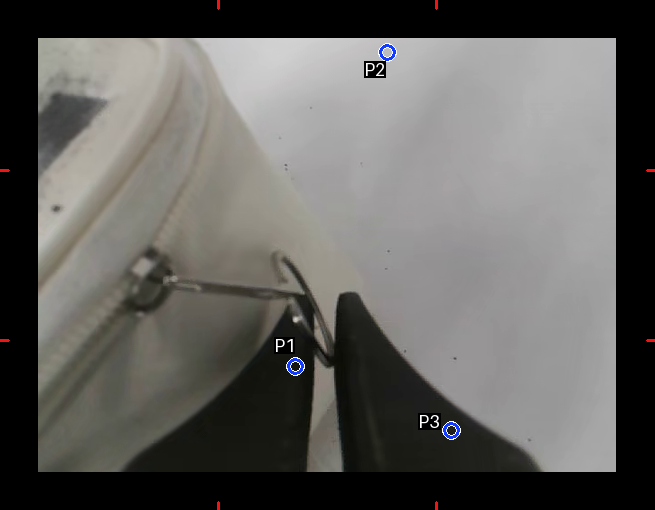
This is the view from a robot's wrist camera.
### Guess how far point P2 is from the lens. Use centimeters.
Around 25.3cm

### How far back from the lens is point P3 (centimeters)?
Around 6.3cm

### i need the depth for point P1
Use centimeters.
Around 8.4cm

